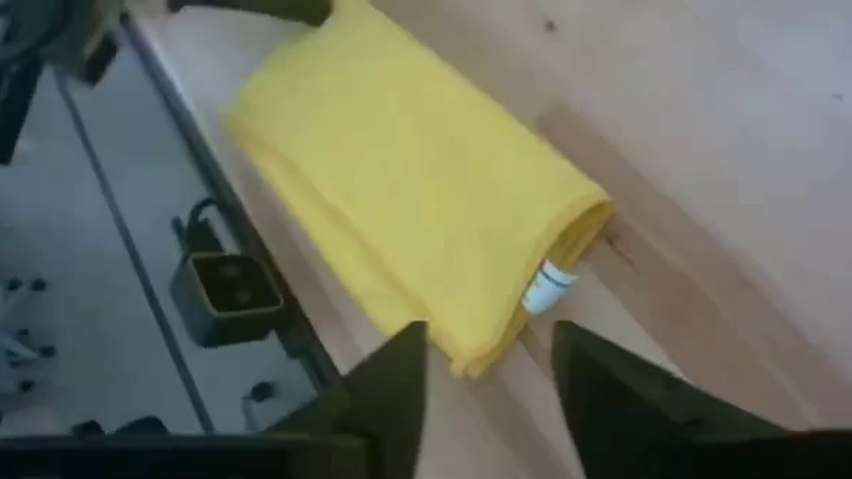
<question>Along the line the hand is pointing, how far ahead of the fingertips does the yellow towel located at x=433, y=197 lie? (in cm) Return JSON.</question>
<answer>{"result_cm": 10.7}</answer>
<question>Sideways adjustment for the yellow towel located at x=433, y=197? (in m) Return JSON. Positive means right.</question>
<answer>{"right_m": -0.015}</answer>
